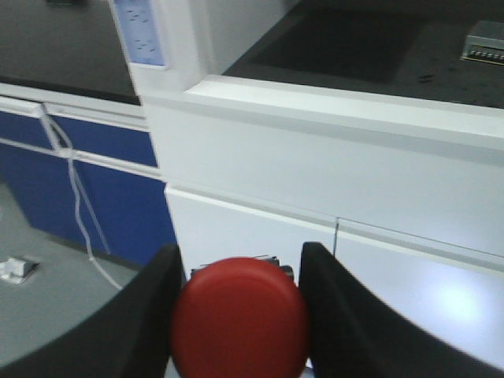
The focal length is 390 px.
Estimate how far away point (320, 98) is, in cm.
58.5
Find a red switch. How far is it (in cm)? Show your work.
Location: (238, 319)
Opposite edges: (172, 317), (306, 317)
Apparent span = 306 − 172 = 134 px
Real span ≈ 2.9 cm
Depth = focal length × real span ÷ apparent span = 390 × 2.9 ÷ 134 = 8.4 cm
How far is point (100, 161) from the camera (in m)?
1.093
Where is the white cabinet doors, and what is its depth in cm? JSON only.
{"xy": [260, 228], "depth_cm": 78.8}
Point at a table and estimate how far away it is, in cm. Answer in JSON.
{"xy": [339, 106], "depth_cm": 56.3}
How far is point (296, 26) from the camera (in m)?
0.921
